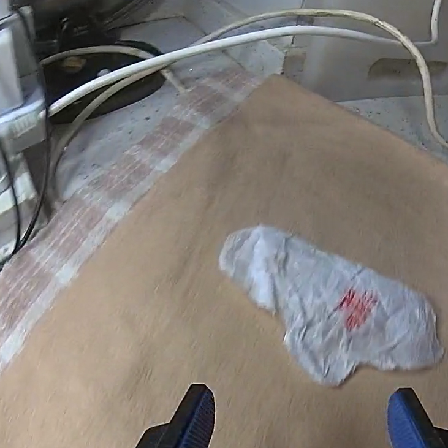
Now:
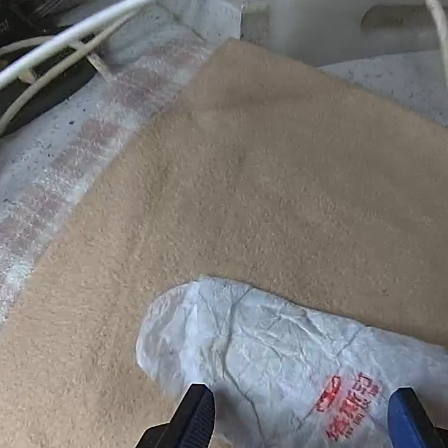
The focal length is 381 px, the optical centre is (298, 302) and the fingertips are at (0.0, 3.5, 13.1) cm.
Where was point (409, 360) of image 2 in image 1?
[394, 288]
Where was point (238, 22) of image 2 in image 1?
[281, 62]
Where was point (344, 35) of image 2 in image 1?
[355, 80]
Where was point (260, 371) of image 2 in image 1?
[307, 278]
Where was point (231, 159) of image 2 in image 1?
[277, 157]
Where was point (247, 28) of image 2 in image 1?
[287, 67]
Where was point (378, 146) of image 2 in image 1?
[377, 160]
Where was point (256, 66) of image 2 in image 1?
[293, 96]
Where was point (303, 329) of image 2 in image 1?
[330, 261]
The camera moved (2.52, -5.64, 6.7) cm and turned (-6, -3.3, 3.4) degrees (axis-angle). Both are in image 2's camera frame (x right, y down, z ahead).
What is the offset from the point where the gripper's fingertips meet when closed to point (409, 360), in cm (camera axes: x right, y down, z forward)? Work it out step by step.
In image 1: (394, 288)
Lens distortion: small
Corrected for the turn = (394, 288) rotated by (6, 3.3, -3.4) degrees = (417, 241)
Shift in y = 241 - 360 = -119 px
Pixels from centre = 241 - 302 = -61 px
Depth = (focal length * move down - pixels from centre * move ahead) / shift = (381 * (-5.64) - (-61) * 6.7) / (-119) = (-2148.84 - (-408.7)) / (-119) = -1740.14 / (-119) = 14.6 cm
Right of the camera: about 4.4 cm
Down from the camera: about 2.3 cm
Offset = (right, down, depth) - fingertips = (4.4, 2.3, 14.6) - (0.0, 3.5, 13.1) = (4.4, -1.2, 1.5) cm
Would the fingertips close on that exact spot? no
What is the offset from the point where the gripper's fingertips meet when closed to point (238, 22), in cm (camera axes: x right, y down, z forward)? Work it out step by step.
In image 1: (281, 62)
Lens distortion: too large to triangulate
Depth by eye: about 19.1 cm
Right of the camera: about -3.8 cm
Down from the camera: about -17.7 cm
Offset = (right, down, depth) - fingertips = (-3.8, -17.7, 19.1) - (0.0, 3.5, 13.1) = (-3.8, -21.2, 6.0) cm
Would the fingertips close on that exact spot? no
